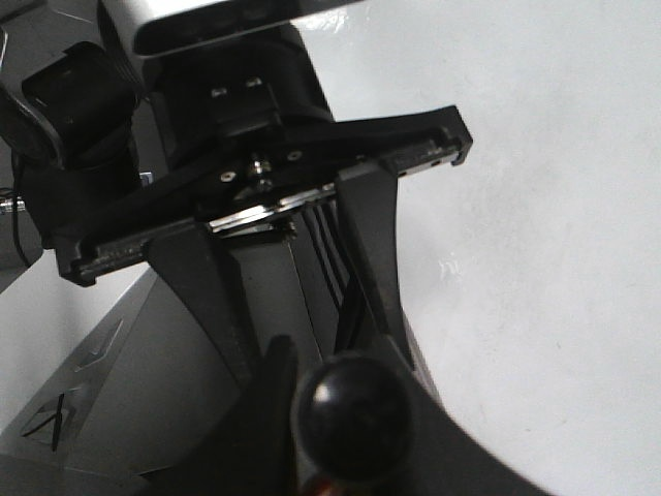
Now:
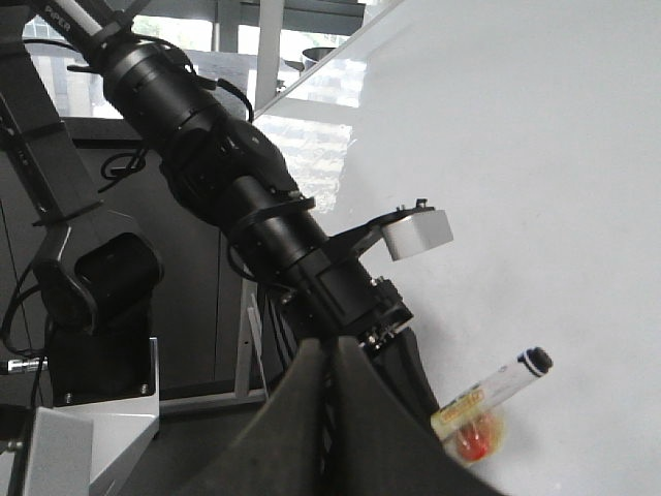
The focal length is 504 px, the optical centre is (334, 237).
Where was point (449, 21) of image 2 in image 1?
out of view
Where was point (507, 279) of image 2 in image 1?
[572, 82]
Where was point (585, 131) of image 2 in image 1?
out of view
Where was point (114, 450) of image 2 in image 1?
[119, 289]
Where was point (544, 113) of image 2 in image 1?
out of view
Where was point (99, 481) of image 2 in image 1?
[109, 319]
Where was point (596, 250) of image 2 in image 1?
out of view
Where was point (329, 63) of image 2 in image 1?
out of view
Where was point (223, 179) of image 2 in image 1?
moved
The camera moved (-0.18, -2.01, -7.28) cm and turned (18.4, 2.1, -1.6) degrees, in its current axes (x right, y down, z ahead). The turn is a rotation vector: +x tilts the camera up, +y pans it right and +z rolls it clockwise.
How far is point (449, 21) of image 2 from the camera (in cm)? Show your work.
In image 1: out of view, so can't triangulate
Depth ≈ 66.8 cm
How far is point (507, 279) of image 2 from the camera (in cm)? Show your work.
In image 1: (572, 82)
Lens distortion: small
Without the rotation = (572, 82) rotated by (-18.4, -2.1, 1.6) degrees = (542, 256)
Disparity in x = 542 - 507 = 35 px
Pixels from centre = 542 - 334 = 208 px
Depth = (focal length * move right - pixels from centre * move ahead) / disparity = (504 * (-0.18) - 208 * (-7.28)) / 35 = (-90.72 - (-1514.24)) / 35 = 1423.52 / 35 = 40.7 cm
